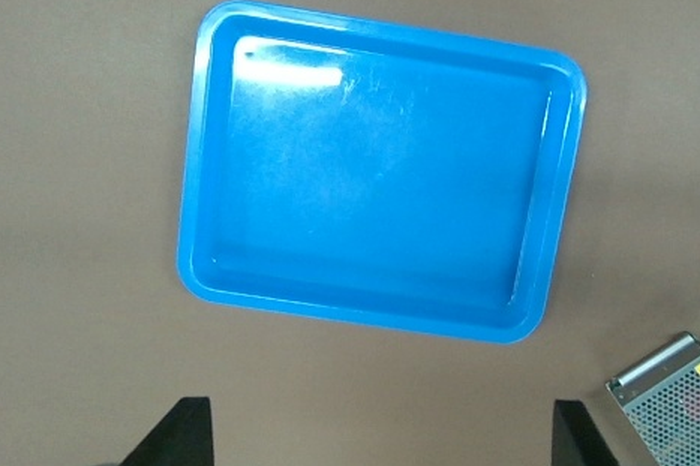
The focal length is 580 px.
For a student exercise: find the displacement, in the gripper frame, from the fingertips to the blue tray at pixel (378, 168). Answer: Left: 1.1 inches, up: 2.7 inches, forward: 14.8 inches.
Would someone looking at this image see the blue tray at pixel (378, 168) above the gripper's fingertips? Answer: Yes.
